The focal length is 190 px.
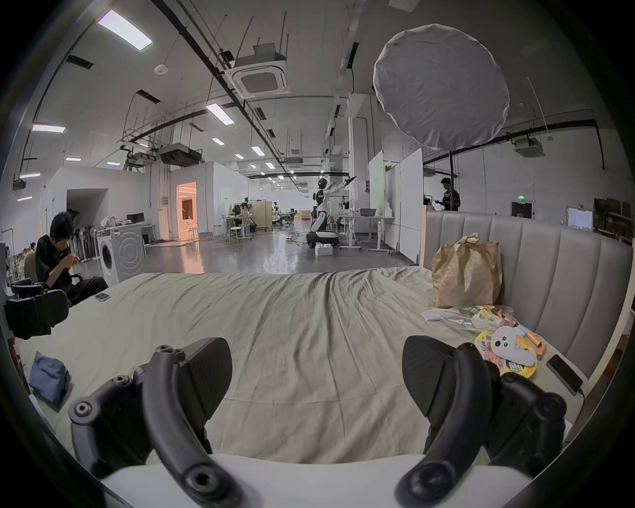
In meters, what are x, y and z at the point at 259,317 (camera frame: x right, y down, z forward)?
(-0.194, 0.207, 0.581)

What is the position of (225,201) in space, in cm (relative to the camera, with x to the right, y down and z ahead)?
(-361.7, -208.0, 665.3)

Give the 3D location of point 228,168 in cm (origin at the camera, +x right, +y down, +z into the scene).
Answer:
(-366.3, -353.8, 667.3)

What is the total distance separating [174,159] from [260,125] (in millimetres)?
3431

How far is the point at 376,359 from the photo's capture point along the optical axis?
15.21 inches

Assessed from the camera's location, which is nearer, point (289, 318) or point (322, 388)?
point (322, 388)

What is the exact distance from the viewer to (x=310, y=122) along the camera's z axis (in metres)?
5.99

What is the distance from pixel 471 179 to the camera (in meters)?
5.52

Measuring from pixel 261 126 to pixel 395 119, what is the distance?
671.7cm

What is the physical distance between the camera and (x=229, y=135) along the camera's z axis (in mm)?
5856

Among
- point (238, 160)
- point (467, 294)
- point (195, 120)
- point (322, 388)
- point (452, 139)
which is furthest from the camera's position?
point (238, 160)

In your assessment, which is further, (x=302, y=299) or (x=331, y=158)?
(x=331, y=158)

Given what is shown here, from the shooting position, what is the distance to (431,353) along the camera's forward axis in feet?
0.24

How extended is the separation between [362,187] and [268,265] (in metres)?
4.03

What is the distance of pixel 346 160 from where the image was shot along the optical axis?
6.84 metres

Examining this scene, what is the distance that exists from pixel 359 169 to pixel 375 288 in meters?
5.61

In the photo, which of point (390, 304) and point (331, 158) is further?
point (331, 158)

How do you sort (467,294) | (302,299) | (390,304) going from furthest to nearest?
(302,299) → (390,304) → (467,294)

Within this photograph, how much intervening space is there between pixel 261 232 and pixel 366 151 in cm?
471.4

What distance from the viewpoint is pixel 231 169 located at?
6.79m

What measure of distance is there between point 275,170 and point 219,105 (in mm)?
4374

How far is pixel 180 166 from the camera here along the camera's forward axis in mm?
5477

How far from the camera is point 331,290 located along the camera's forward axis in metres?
0.79
